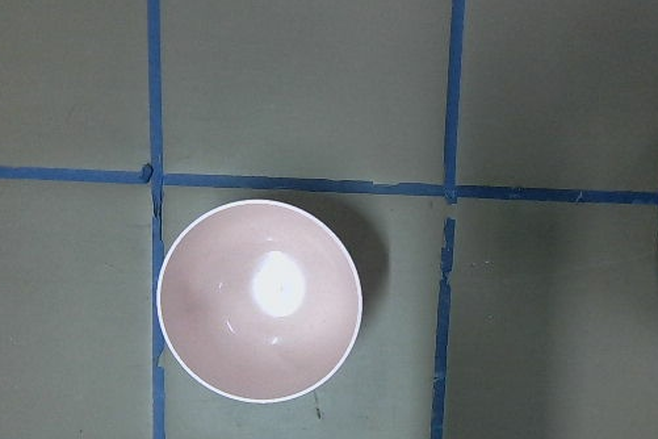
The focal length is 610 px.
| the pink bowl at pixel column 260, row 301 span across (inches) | 6.0 |
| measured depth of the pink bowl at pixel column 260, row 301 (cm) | 50.7 |
